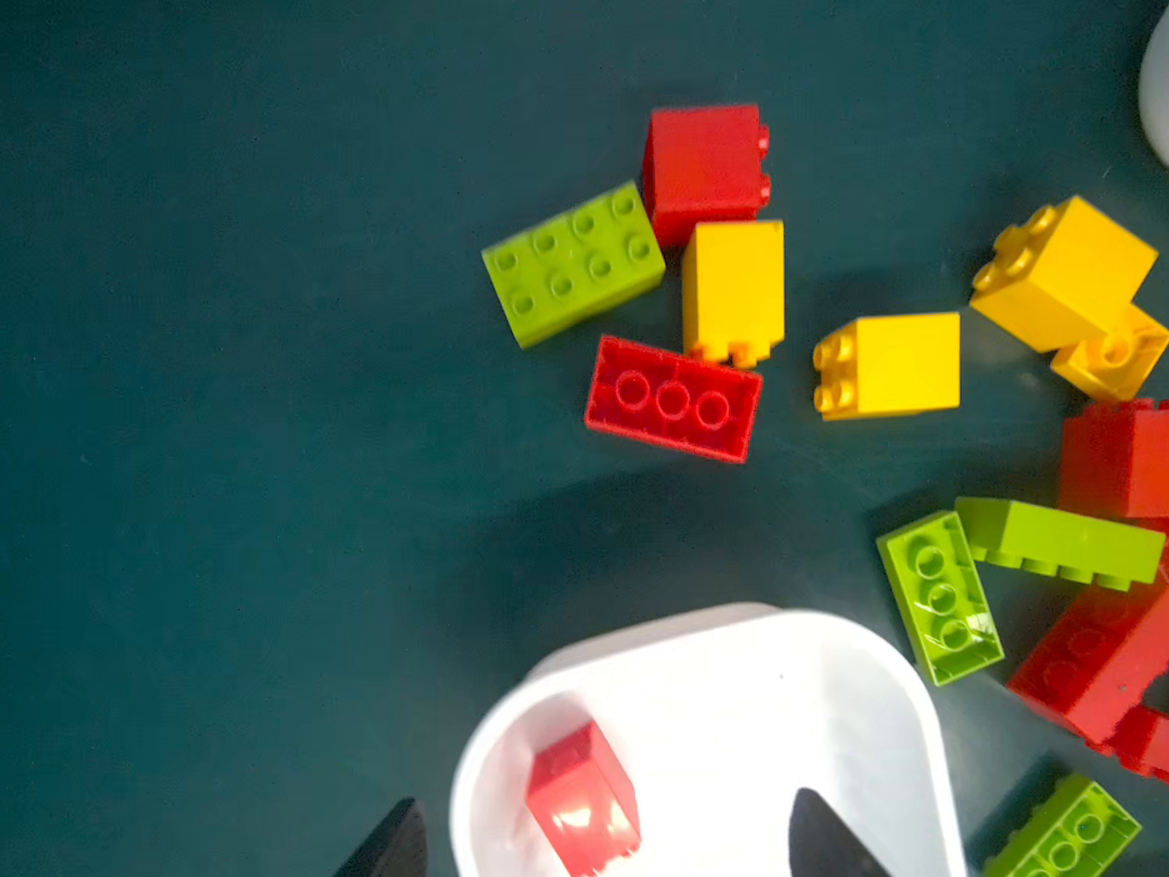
> Looking at this photo, what's the depth of the yellow brick near <1060, 282>? Use cm. Format: JSON
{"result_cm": 19.7}
> To pick up the lime green brick near <1044, 540>, how wide is it across? Use cm. Format: JSON
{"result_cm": 2.5}
> dist the lime green brick near <1044, 540> to the yellow brick near <1060, 282>? Use cm. Format: JSON
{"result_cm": 9.1}
